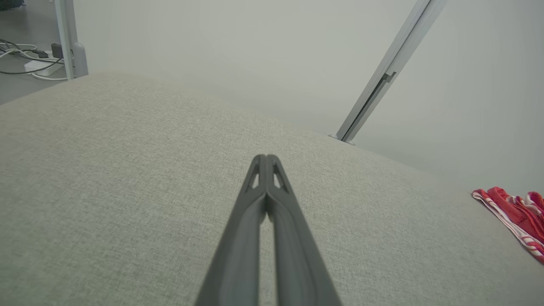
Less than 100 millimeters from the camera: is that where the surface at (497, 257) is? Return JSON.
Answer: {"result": false}
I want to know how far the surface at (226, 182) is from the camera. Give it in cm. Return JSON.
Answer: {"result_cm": 24.8}
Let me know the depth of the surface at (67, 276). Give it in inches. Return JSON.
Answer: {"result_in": 5.5}
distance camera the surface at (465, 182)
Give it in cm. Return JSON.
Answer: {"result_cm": 78.6}
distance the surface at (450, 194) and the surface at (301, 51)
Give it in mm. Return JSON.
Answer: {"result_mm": 521}
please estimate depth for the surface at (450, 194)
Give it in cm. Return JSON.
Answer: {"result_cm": 41.6}
